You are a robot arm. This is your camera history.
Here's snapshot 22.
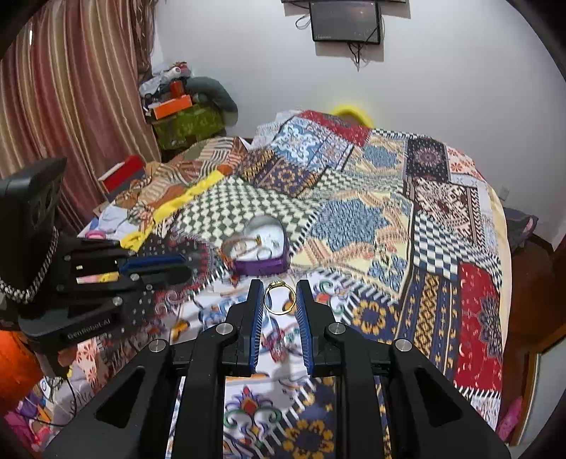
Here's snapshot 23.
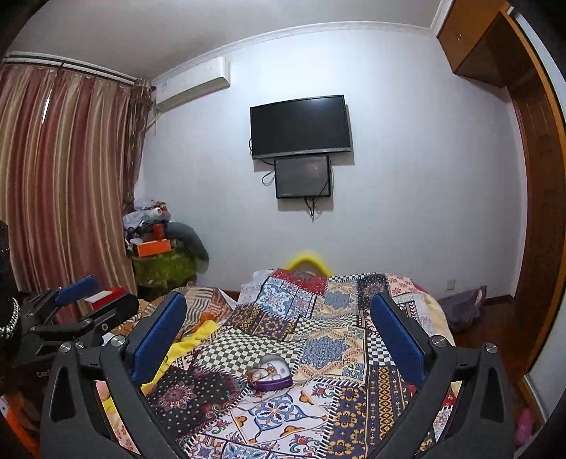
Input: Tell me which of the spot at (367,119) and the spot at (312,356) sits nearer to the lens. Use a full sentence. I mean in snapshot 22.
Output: Of the spot at (367,119) and the spot at (312,356), the camera is closer to the spot at (312,356).
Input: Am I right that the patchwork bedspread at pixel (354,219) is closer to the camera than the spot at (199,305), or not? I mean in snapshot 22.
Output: no
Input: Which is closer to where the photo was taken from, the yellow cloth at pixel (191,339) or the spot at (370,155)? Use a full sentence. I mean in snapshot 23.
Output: Of the yellow cloth at pixel (191,339) and the spot at (370,155), the camera is closer to the yellow cloth at pixel (191,339).
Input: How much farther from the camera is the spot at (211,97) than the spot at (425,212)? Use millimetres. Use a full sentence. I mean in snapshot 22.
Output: The depth gap between the spot at (425,212) and the farther spot at (211,97) is 1006 millimetres.
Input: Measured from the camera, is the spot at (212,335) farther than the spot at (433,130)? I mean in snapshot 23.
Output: no
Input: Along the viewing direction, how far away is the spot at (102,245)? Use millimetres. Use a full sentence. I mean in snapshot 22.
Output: The depth of the spot at (102,245) is 151 millimetres.
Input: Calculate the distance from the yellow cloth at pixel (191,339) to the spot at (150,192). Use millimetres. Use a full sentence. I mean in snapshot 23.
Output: The distance of the yellow cloth at pixel (191,339) from the spot at (150,192) is about 1952 millimetres.
